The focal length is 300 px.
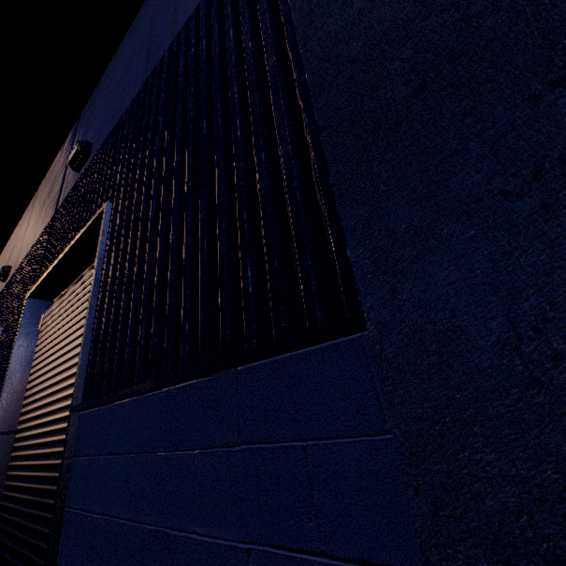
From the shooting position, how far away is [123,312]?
223 cm

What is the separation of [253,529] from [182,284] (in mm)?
1198

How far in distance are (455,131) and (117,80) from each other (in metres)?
5.57

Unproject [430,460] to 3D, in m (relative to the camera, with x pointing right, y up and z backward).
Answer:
(0.29, -0.34, -0.59)

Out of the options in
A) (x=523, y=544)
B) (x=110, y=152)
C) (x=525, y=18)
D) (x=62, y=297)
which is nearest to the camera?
(x=523, y=544)

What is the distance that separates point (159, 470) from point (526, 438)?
1.54m

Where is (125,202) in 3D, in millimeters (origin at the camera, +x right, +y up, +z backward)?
(-1485, 765, -2824)

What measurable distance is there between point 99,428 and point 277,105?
7.51ft

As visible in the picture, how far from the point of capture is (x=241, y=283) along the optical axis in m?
1.40

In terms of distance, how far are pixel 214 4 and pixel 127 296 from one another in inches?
103

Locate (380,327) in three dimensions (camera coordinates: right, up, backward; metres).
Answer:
(0.23, -0.11, -0.71)

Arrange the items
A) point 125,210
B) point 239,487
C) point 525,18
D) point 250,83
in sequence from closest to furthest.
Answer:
1. point 525,18
2. point 239,487
3. point 250,83
4. point 125,210

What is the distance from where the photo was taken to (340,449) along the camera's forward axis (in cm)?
91

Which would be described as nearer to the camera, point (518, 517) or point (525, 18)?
point (518, 517)

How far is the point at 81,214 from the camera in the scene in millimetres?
3894

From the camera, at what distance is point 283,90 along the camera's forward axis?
1.55 metres

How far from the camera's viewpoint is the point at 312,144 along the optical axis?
131 cm

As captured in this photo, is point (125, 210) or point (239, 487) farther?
point (125, 210)

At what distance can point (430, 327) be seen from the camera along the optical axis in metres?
0.64

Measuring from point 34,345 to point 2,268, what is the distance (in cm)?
426

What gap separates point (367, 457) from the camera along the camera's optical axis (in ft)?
2.79

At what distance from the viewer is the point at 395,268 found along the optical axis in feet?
2.37

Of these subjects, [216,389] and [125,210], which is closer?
[216,389]
